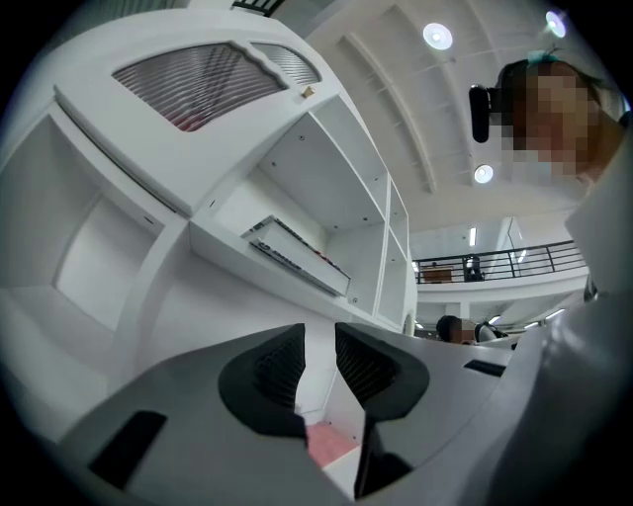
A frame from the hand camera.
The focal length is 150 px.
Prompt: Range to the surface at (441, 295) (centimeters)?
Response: Around 270.9 cm.

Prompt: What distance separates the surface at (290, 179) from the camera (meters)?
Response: Looks like 0.415 m.

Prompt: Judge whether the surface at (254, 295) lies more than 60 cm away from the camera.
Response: nope

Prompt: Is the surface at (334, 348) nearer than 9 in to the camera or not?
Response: nope

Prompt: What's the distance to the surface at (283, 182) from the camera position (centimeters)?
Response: I'd say 43.2 cm.

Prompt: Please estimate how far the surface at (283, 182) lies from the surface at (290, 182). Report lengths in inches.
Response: Best guess: 0.9 in.

